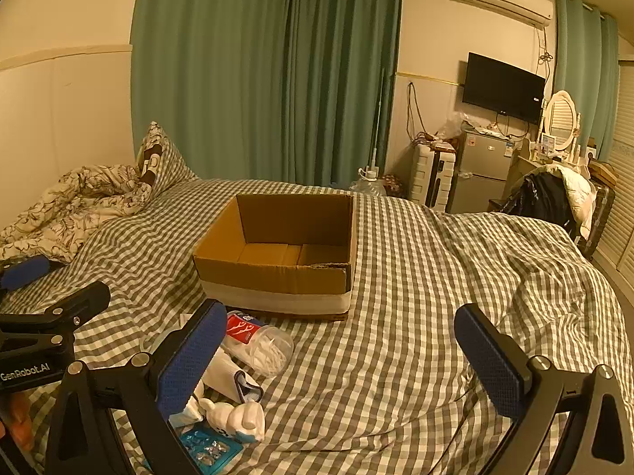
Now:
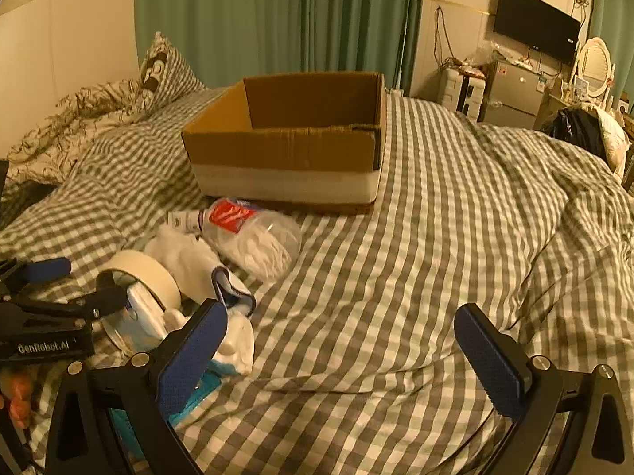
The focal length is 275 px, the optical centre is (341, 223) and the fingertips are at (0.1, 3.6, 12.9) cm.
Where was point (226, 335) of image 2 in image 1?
[247, 415]
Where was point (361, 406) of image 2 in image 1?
[343, 459]
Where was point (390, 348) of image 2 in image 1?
[362, 420]
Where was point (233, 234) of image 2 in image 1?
[243, 343]
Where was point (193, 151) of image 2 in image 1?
[202, 271]
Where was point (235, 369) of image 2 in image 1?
[255, 438]
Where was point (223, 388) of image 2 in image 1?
[245, 450]
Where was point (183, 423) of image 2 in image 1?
[219, 474]
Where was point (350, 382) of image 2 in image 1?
[334, 443]
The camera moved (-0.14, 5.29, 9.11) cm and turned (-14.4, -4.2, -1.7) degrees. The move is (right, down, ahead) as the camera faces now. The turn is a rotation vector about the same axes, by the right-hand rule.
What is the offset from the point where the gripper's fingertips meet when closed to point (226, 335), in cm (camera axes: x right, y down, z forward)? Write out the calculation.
In image 1: (247, 415)
Lens distortion: too large to triangulate
Depth ≈ 16.3 cm
Right of the camera ≈ -7.8 cm
Down from the camera ≈ 7.6 cm
Offset = (right, down, depth) - fingertips = (-7.8, 7.6, 16.3) - (0.1, 3.6, 12.9) = (-7.9, 4.0, 3.4) cm
Would closing now pinch that exact spot? no
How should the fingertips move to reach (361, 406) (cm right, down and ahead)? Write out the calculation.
In image 1: (343, 459)
Lens distortion: too large to triangulate
Depth ≈ 15.5 cm
Right of the camera ≈ 1.3 cm
Down from the camera ≈ 12.4 cm
Offset = (right, down, depth) - fingertips = (1.3, 12.4, 15.5) - (0.1, 3.6, 12.9) = (1.2, 8.8, 2.6) cm
Would closing now pinch that exact spot? no
